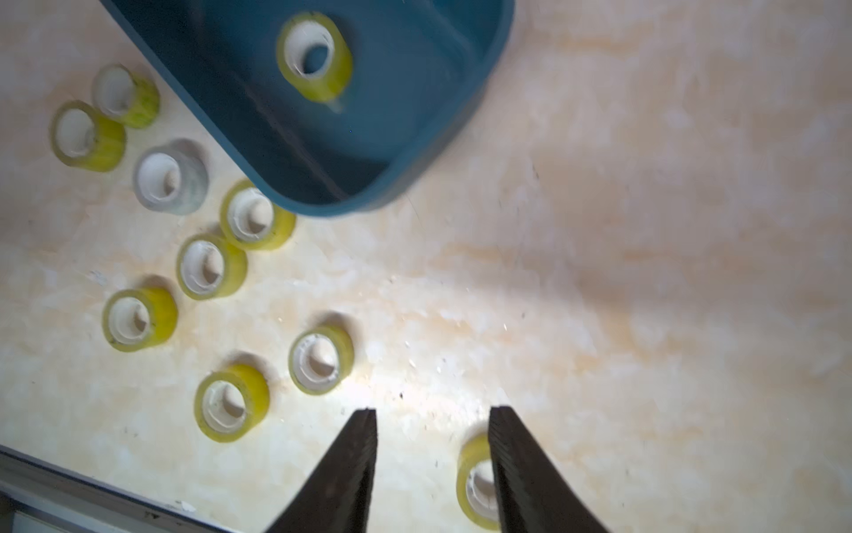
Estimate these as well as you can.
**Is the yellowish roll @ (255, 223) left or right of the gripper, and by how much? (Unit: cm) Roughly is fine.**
14 centimetres to the left

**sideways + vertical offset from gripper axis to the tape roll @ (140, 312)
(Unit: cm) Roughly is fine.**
24 centimetres to the left / 6 centimetres down

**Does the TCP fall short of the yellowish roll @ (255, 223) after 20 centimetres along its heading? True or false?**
False

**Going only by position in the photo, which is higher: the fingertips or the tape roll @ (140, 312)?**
The tape roll @ (140, 312)

